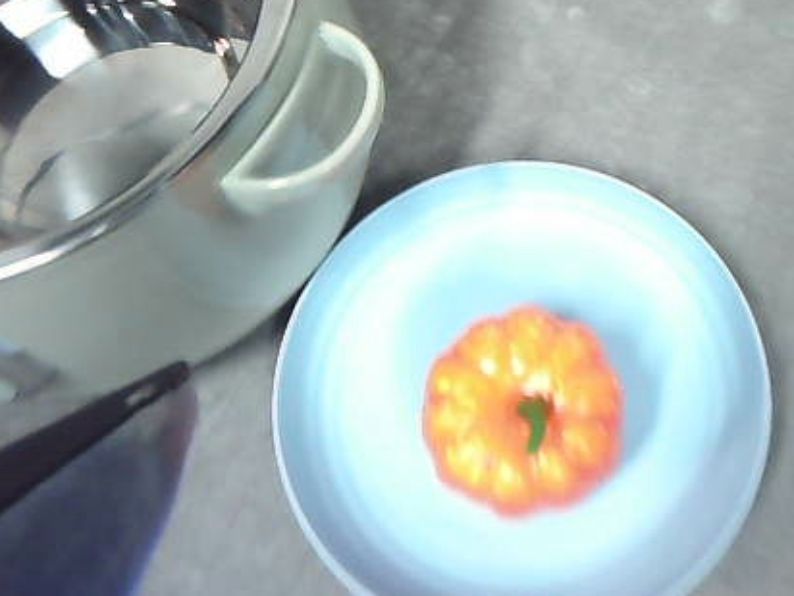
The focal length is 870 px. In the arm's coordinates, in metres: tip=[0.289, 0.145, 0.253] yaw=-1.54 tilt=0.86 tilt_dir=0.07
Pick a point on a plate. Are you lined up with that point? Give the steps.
Plate: pixel (355, 396)
Spot straight below the gripper: (523, 567)
Offset right in the image ~ -0.073 m
Offset up in the image ~ 0.068 m
Image right, in the arm's axes = (cos(yaw), sin(yaw)) = (cos(-1.54), sin(-1.54)) = (0.031, -1.000)
Image up, in the arm's axes = (-sin(yaw), cos(yaw)) = (1.000, 0.031)
Move = offset right * image right + offset up * image up = -0.073 * (0.031, -1.000) + 0.068 * (1.000, 0.031) = (0.066, 0.075) m
New position = tip + move = (0.289, 0.145) + (0.066, 0.075) = (0.355, 0.220) m
Length of the move = sqrt(0.066**2 + 0.075**2) = 0.100 m
Lined up (within 0.02 m)? 0.100 >= 0.02, so no
